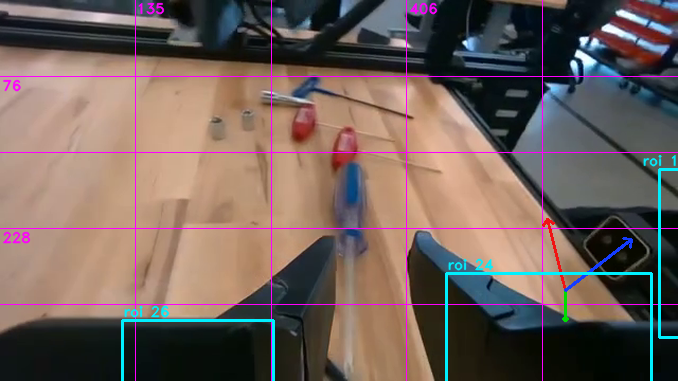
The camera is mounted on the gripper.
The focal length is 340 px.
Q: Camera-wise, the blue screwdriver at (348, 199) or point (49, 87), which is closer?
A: the blue screwdriver at (348, 199)
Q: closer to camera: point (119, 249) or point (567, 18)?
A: point (119, 249)
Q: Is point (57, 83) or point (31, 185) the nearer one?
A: point (31, 185)
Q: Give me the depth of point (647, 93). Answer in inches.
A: 107.4in
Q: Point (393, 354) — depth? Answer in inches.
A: 9.1in
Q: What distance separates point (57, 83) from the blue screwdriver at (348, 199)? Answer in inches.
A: 16.3in
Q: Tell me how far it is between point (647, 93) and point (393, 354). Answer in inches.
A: 141.6in
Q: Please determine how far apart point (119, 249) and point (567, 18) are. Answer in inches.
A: 29.2in
